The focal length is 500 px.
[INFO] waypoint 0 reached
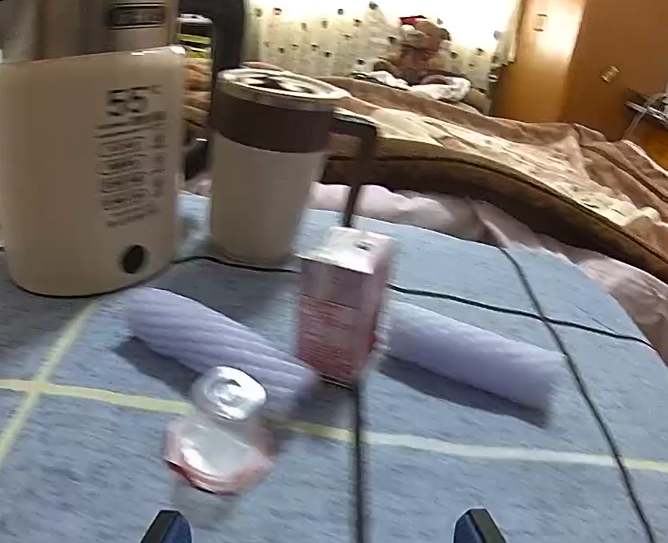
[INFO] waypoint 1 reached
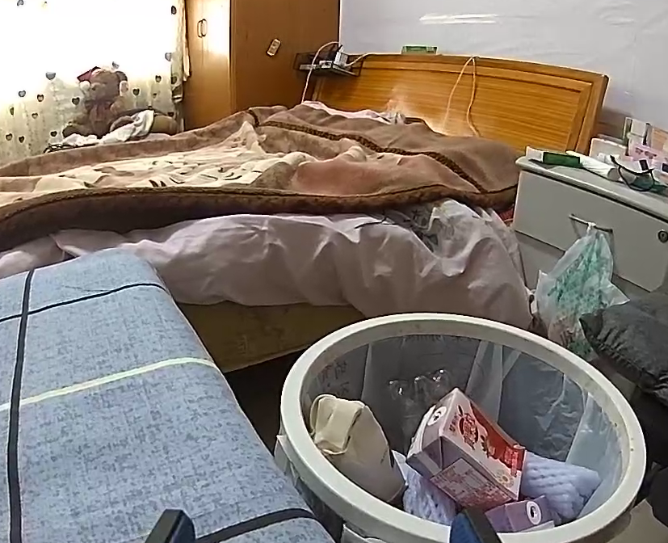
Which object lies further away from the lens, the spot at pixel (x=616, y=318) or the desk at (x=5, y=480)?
The spot at pixel (x=616, y=318)
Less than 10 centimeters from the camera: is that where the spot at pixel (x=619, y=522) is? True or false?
False
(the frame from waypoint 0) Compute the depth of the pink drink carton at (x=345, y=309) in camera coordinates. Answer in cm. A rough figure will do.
24 centimeters
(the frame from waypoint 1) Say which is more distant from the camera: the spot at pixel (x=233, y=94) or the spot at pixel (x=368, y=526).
The spot at pixel (x=233, y=94)
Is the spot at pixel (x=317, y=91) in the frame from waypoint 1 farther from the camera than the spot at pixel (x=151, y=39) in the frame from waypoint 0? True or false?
True
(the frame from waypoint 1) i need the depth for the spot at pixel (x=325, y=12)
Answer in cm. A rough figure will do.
221 centimeters
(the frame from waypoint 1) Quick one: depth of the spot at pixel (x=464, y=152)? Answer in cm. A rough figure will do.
122 centimeters
